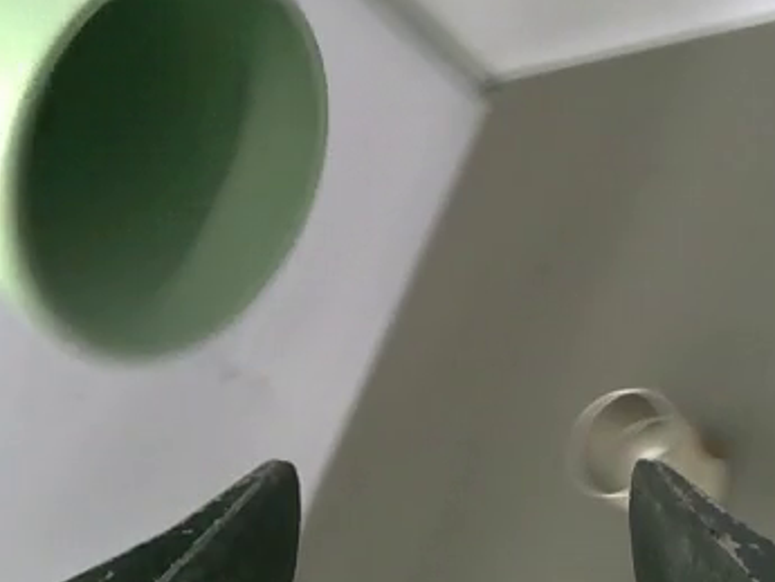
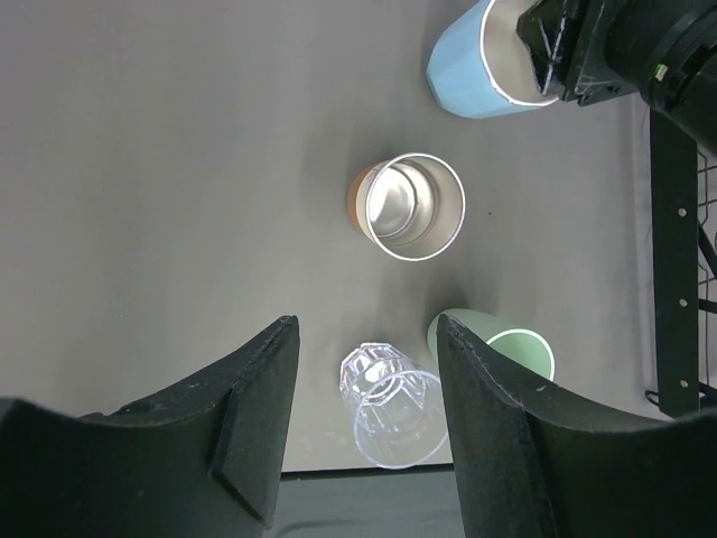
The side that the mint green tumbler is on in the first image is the left.
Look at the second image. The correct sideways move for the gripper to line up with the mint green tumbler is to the right.
